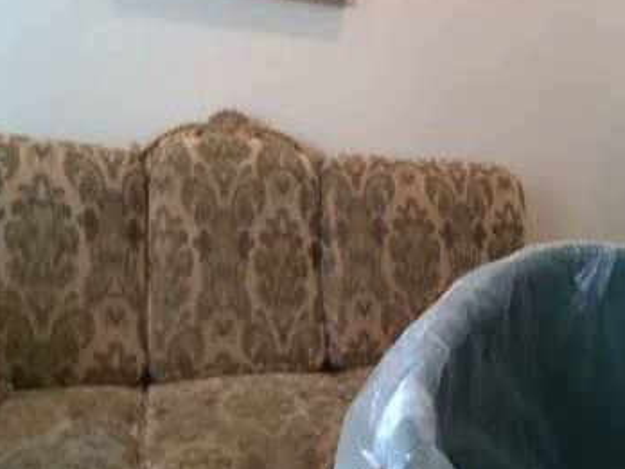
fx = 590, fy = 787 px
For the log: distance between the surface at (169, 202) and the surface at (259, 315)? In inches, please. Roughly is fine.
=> 14 inches
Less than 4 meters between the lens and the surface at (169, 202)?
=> Yes
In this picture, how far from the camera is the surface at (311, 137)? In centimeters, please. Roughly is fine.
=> 220 centimeters
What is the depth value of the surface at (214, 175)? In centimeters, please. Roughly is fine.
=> 185 centimeters
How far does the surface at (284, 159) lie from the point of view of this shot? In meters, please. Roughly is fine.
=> 1.92 meters
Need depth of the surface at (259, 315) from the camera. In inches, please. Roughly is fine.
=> 72 inches
